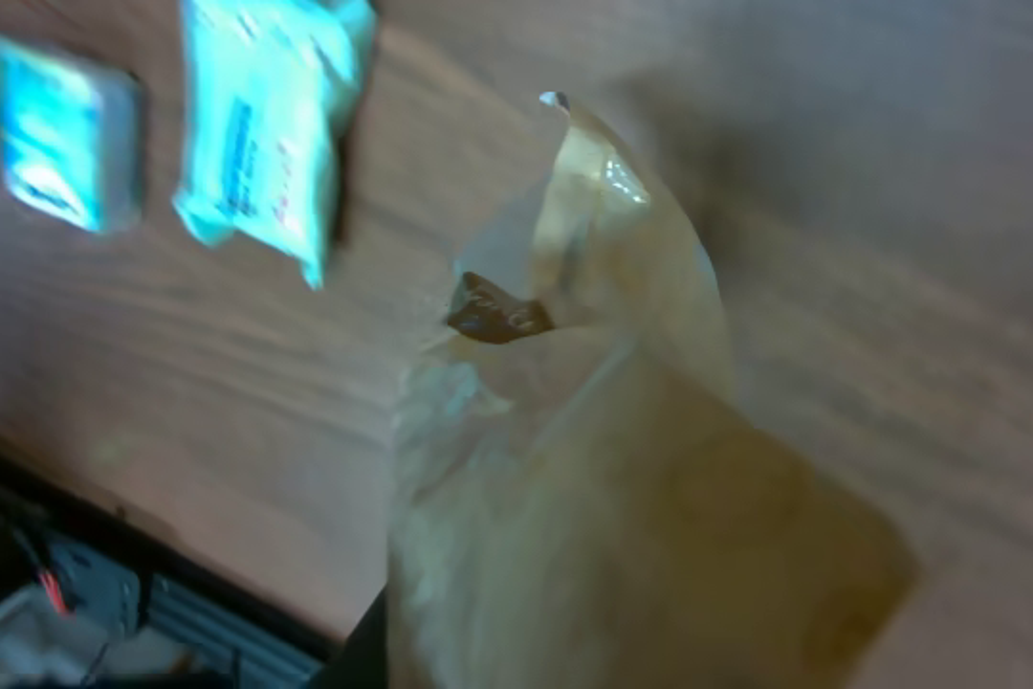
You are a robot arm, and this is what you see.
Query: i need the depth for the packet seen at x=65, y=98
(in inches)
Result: 11 in
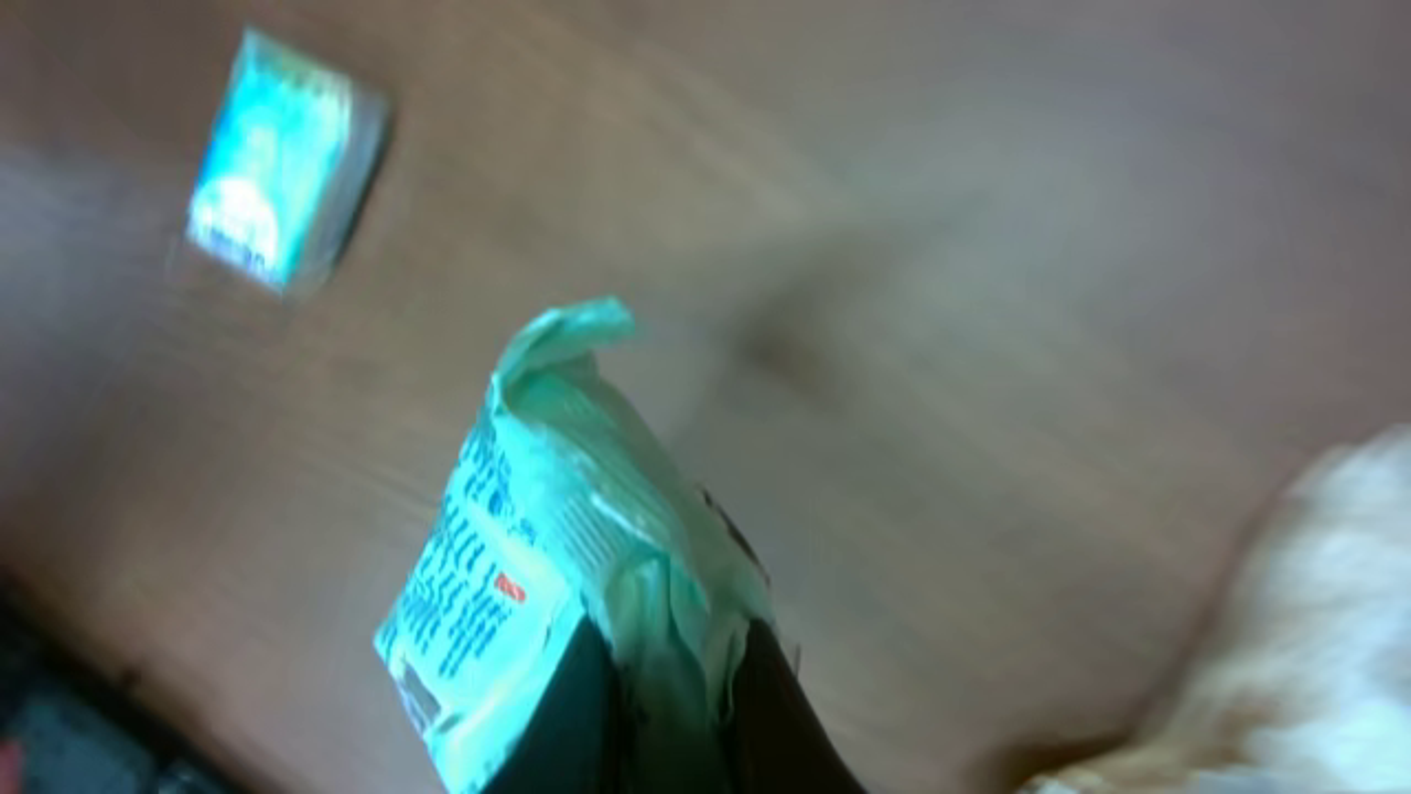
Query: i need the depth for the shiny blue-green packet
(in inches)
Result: 11 in
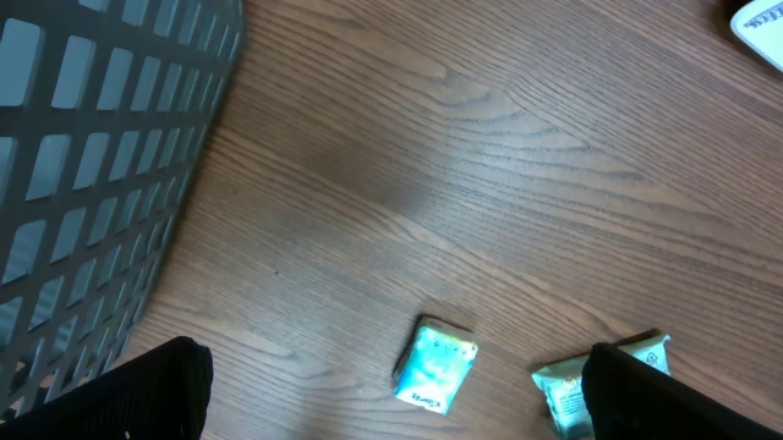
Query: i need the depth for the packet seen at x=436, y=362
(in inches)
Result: 13 in
